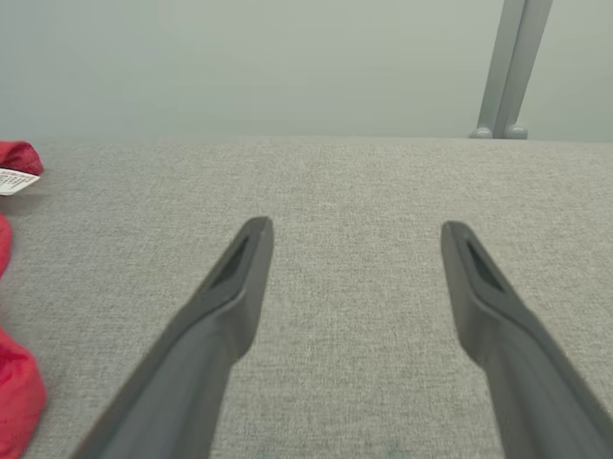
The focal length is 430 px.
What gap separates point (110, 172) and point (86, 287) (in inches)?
4.49

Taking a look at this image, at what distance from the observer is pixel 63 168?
0.311 m

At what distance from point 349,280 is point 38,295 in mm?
150

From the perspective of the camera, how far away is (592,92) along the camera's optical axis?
59.2 centimetres

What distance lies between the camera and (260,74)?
0.591 meters

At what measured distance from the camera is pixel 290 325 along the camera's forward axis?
19.2 cm

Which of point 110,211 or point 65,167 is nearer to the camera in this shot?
point 110,211

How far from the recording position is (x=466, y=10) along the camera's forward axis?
52.8 cm

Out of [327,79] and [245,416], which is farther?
[327,79]

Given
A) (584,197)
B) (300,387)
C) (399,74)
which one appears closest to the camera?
(300,387)

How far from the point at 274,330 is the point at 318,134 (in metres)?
0.496

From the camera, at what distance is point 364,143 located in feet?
1.123

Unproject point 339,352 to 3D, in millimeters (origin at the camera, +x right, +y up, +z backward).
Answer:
(14, -52, -180)

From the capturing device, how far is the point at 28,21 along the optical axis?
0.553 meters

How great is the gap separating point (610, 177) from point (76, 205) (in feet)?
1.201

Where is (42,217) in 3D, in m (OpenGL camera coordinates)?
(-0.157, 0.007, -0.263)

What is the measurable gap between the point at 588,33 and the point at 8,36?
2.571 ft

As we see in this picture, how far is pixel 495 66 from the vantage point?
57.4 centimetres

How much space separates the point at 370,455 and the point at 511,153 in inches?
10.45

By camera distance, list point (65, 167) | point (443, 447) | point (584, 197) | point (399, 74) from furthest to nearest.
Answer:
point (399, 74)
point (65, 167)
point (584, 197)
point (443, 447)

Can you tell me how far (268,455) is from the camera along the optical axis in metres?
0.151

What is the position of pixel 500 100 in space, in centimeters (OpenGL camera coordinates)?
(29.2, 19.4, -60.4)

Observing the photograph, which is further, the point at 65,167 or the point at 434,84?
the point at 434,84
